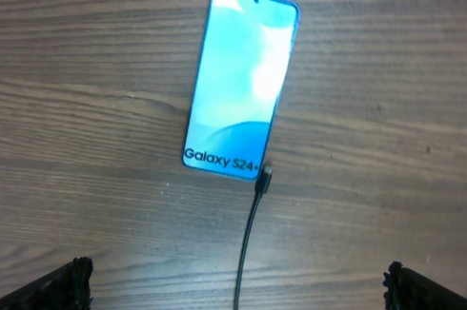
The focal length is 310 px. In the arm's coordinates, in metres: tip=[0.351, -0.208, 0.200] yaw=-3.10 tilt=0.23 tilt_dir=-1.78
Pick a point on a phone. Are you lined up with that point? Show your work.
Phone: at (252, 25)
Where the gripper would land: (229, 157)
Gap right in the image: about 0.019 m
Gap up in the image: about 0.114 m
Image right, in the arm's axes = (cos(yaw), sin(yaw)) = (cos(-3.10), sin(-3.10)) = (-0.999, -0.042)
Image up, in the arm's axes = (-sin(yaw), cos(yaw)) = (0.042, -0.999)
Move = gap right * image right + gap up * image up = 0.019 * (-0.999, -0.042) + 0.114 * (0.042, -0.999) = (-0.014, -0.115) m
New position = tip + move = (0.351, -0.208) + (-0.014, -0.115) = (0.337, -0.323) m
Distance to move = sqrt((-0.014)^2 + (-0.115)^2) = 0.116 m
Lined up (within 0.02 m)? 0.116 >= 0.02, so no
